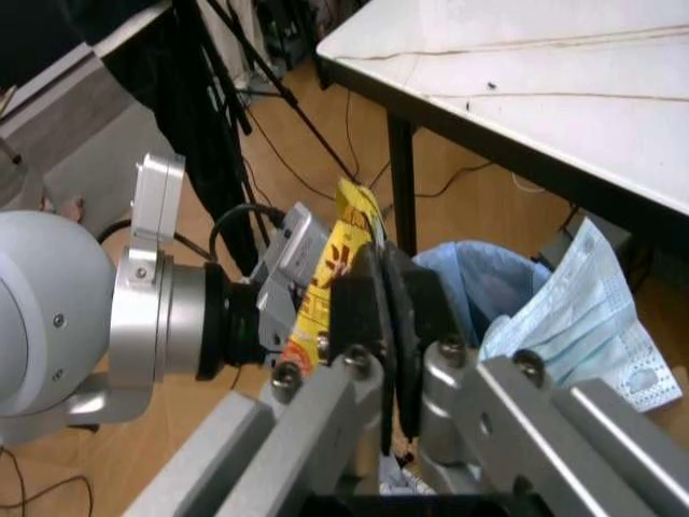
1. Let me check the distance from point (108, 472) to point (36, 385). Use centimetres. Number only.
131.5
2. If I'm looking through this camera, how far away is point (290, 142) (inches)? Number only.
84.8
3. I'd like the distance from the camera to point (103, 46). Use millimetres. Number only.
847
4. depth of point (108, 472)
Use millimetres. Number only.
1226
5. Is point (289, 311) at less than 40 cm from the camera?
yes
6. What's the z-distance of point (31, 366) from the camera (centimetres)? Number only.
20.1
